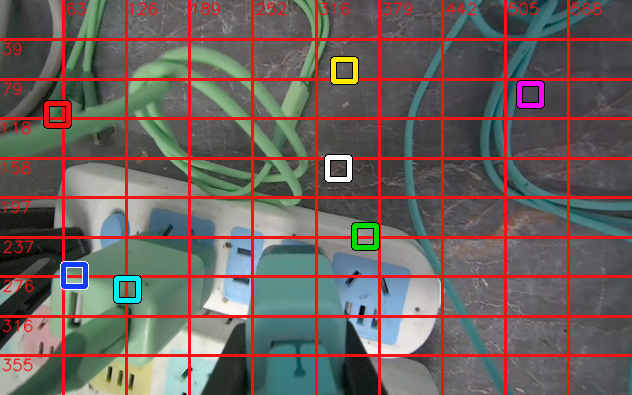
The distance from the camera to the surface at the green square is 5 inches.
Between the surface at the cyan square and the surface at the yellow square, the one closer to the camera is the surface at the cyan square.
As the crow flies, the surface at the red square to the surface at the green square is 7 inches.
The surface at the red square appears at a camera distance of 6 inches.
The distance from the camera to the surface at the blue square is 4 inches.
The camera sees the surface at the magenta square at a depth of 6 inches.
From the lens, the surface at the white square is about 6 inches away.
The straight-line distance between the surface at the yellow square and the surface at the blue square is 6 inches.
